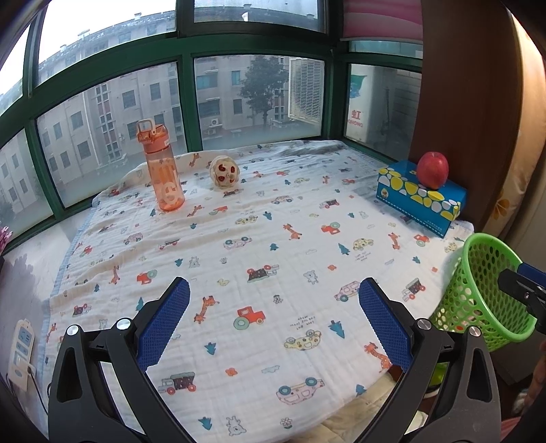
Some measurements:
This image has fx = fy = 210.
(1) For a 10cm opening, is the small round toy at (224, 171) narrow enough? Format: JSON
Solution: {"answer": true}
(2) The patterned cloth at (273, 343) to the small round toy at (224, 171), how far in centimeters? Round it. Format: JSON
Solution: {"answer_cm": 43}
(3) Which of these is closer to the viewer: the red apple or the patterned cloth at (273, 343)? Format: JSON
Solution: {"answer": "patterned cloth"}
